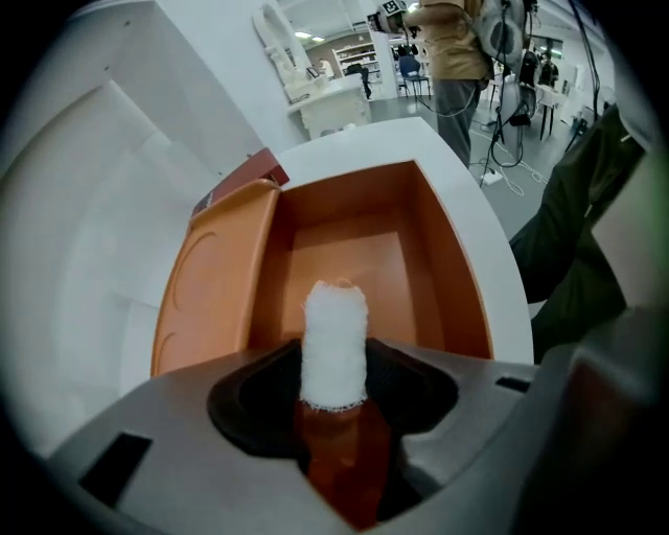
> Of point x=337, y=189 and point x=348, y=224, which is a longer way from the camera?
point x=348, y=224
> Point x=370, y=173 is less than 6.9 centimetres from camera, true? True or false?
false
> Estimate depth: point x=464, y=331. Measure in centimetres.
6.8
